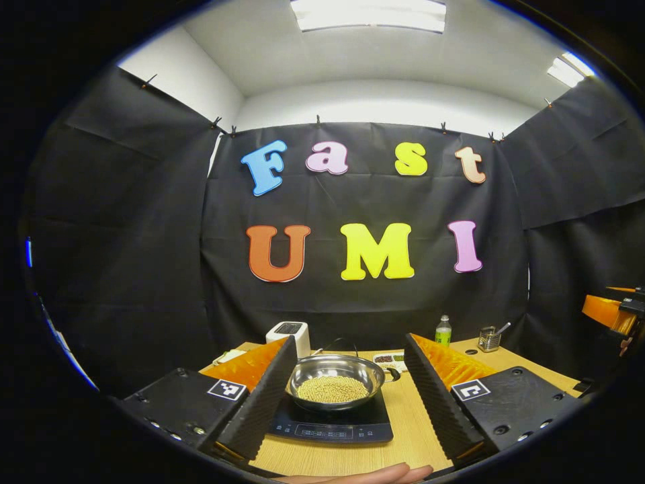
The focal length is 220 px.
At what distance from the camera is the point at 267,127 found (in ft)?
3.588

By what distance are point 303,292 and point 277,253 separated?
0.228 metres

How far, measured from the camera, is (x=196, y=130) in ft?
2.949

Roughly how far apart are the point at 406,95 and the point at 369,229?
1239mm

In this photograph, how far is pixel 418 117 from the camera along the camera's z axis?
107.7cm

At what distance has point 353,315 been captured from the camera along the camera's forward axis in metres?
0.898

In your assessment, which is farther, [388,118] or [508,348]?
[388,118]

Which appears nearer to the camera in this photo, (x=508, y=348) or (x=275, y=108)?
(x=508, y=348)

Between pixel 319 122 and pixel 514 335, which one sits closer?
pixel 514 335

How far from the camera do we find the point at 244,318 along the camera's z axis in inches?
37.57

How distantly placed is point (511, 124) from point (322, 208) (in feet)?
5.081

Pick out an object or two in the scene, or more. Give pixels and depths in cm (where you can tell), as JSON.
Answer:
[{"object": "pot", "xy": [334, 382]}, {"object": "small tray", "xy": [388, 361], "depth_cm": 61.7}, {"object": "metal cup", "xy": [489, 339], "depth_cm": 51.8}, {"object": "white appliance", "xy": [302, 340]}, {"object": "induction cooktop", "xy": [332, 423]}, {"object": "green bottle", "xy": [442, 331], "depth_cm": 57.7}]

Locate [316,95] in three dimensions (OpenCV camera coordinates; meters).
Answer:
(-0.099, -1.242, 1.263)

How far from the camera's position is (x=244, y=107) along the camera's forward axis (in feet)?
4.494

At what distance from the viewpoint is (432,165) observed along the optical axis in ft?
3.074

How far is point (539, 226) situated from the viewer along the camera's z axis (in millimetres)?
631

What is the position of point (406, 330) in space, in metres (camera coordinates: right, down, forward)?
(0.372, 0.466, 0.857)

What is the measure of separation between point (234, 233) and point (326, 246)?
472 millimetres
